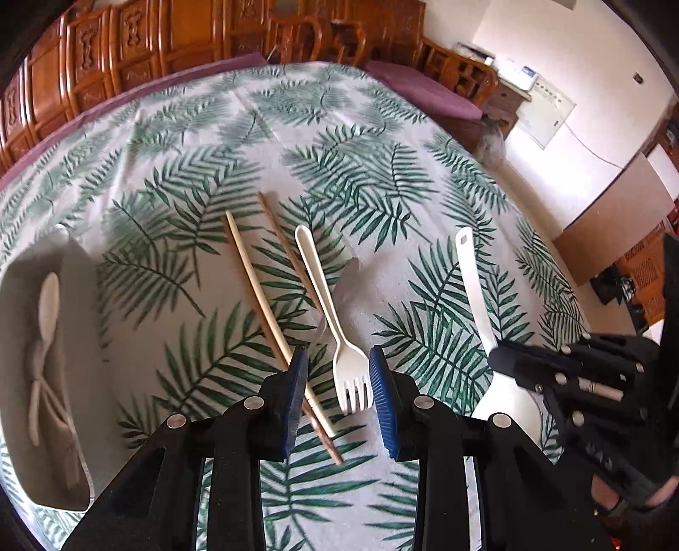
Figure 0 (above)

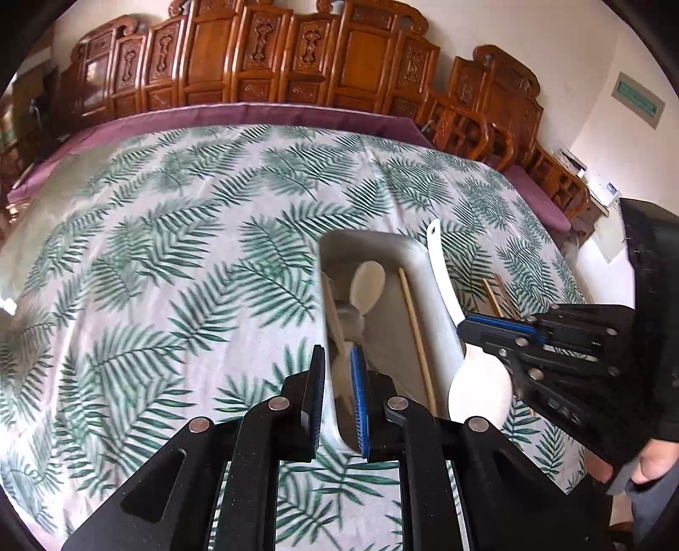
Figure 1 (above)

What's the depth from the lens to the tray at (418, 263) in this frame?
That's 28.4 cm.
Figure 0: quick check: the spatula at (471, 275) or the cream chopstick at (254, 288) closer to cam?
Pretty sure it's the spatula.
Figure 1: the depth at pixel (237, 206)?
32.9 cm from the camera.
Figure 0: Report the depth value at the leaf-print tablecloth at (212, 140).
Its depth is about 25.2 cm.
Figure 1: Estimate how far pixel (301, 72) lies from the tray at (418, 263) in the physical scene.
I get 110.3 cm.
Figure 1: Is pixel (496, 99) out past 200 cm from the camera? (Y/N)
N
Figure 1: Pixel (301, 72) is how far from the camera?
84.1 cm or so.
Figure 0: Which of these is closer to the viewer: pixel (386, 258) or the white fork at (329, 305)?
Looks like the white fork at (329, 305).
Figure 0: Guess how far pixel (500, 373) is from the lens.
13.0 cm, roughly.
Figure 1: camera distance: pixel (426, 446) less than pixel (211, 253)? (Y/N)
Y
